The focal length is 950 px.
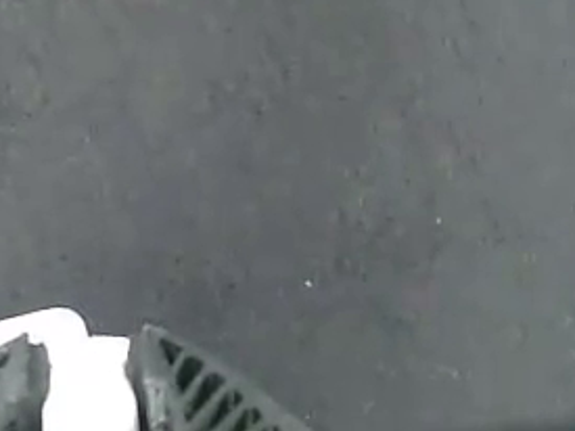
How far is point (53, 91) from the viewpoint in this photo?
0.511 ft

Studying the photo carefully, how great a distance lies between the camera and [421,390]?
0.632ft

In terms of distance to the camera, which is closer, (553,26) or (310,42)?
(310,42)

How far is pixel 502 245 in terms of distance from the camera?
0.207 m

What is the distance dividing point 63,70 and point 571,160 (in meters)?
0.117

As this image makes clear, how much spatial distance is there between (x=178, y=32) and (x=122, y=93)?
0.62 inches

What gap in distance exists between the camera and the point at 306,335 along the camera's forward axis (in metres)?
0.184

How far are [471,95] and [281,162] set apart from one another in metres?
0.048

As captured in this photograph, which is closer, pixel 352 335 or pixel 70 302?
pixel 70 302

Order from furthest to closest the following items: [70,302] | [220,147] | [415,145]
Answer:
1. [415,145]
2. [220,147]
3. [70,302]

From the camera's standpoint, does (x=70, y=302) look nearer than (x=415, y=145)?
Yes

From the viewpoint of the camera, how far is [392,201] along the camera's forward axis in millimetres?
197

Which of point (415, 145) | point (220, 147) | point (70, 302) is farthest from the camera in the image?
point (415, 145)

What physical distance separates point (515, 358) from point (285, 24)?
3.29 inches

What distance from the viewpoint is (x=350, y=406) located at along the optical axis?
18.5cm

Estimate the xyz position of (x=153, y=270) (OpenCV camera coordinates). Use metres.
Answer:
(-0.023, 0.010, 0.162)

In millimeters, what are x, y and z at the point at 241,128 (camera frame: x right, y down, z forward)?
(-9, -16, 179)

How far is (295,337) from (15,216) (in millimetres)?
61

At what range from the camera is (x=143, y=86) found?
16.3 cm

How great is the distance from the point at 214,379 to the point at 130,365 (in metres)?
0.013

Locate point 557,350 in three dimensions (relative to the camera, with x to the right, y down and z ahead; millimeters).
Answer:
(56, 28, 208)

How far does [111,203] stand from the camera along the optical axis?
0.159 m

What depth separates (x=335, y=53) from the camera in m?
0.189
